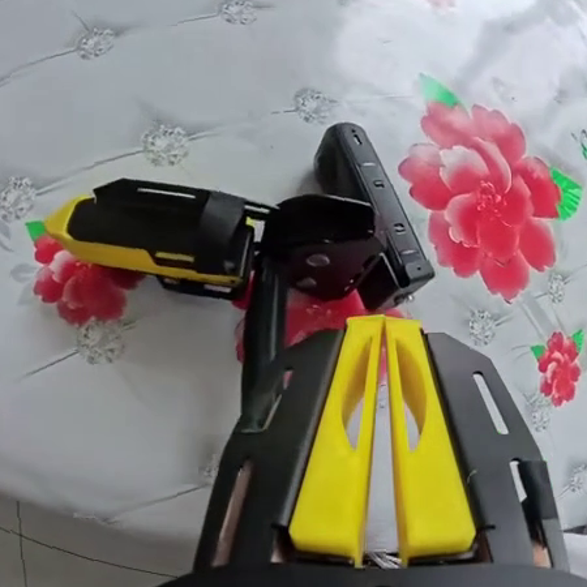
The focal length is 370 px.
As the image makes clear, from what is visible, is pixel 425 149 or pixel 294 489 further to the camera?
pixel 425 149

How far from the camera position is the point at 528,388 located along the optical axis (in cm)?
29.8

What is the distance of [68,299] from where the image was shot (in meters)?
0.226

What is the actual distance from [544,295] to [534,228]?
71mm

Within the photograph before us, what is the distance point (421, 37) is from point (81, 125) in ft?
1.071

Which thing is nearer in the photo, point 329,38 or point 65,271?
point 65,271

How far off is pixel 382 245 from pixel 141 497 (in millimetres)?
223

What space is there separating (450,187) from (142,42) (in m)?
0.292

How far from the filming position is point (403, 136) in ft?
0.970

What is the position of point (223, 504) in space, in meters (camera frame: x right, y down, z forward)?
(-0.016, 0.042, 0.068)

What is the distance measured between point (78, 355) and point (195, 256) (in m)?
0.117

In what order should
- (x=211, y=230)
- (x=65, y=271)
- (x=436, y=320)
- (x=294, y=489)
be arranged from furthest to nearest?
(x=436, y=320) → (x=65, y=271) → (x=211, y=230) → (x=294, y=489)

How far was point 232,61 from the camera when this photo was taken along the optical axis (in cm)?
27.0

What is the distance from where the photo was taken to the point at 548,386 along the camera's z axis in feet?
1.001

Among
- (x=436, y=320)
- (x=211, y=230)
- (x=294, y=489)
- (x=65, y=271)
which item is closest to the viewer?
(x=294, y=489)

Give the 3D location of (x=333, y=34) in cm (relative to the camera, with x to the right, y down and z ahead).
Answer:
(2.3, -23.7, 29.3)

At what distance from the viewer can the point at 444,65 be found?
319 mm

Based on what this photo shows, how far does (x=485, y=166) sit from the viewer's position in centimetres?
31.4

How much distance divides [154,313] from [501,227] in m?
0.306

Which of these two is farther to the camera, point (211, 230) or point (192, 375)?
point (192, 375)

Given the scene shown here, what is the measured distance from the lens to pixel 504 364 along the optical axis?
0.294 metres

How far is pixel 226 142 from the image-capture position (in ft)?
0.861

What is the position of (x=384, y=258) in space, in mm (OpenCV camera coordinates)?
(50, -20, 201)
